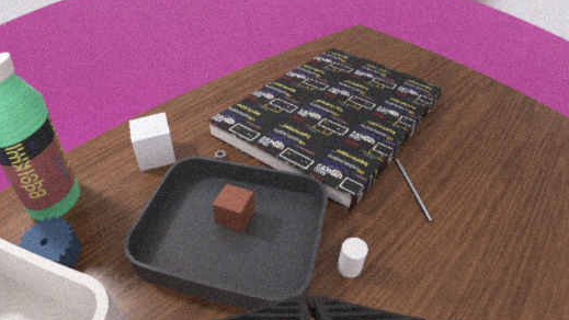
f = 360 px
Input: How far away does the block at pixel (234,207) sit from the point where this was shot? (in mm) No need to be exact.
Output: 264 mm
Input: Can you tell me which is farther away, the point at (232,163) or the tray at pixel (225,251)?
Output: The point at (232,163)
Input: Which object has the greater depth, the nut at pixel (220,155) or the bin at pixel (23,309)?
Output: The nut
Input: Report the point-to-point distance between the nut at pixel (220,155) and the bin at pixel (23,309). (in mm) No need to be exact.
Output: 227 mm
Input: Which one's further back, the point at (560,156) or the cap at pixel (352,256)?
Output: The point at (560,156)
